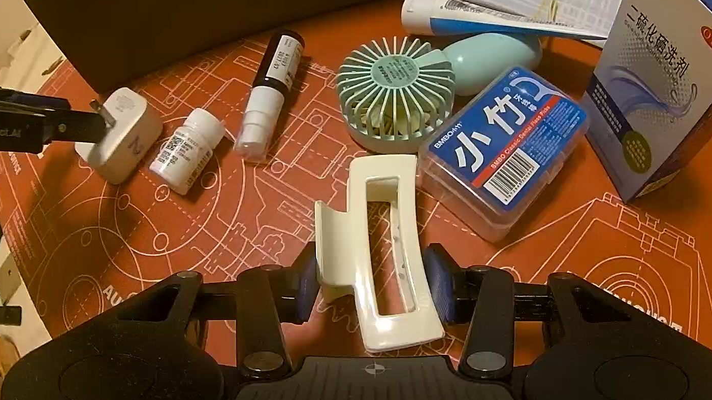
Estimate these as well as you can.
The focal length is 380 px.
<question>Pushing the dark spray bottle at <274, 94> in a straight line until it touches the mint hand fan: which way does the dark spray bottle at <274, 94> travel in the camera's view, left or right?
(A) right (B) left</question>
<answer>A</answer>
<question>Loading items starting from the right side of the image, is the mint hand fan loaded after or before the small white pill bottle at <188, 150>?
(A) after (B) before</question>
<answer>B</answer>
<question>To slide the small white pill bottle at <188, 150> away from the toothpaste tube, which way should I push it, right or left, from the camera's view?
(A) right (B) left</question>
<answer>B</answer>
